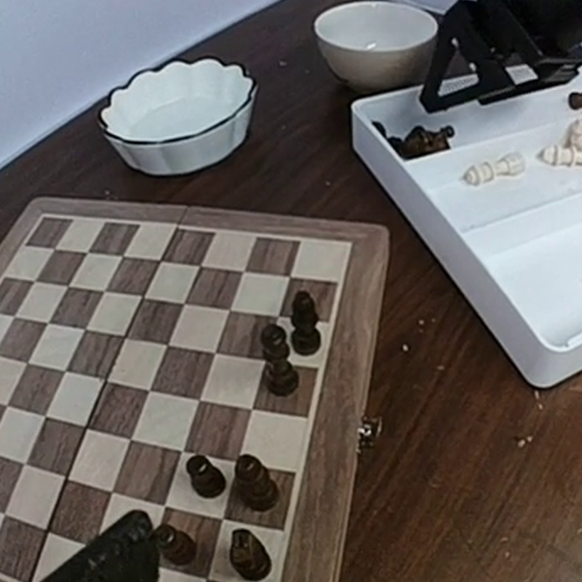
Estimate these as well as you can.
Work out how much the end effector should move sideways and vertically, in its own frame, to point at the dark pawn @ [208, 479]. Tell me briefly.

It's 7.8 cm to the left and 10.7 cm down.

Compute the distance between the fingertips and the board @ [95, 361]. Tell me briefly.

26.2 cm, roughly.

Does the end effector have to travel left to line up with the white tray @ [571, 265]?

no

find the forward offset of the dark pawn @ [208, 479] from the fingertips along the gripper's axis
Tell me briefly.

11.4 cm or so.

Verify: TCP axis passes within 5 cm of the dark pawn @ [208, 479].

no

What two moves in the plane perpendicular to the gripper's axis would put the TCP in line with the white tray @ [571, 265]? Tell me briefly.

You'd move 13.5 cm to the right and 7.5 cm down.

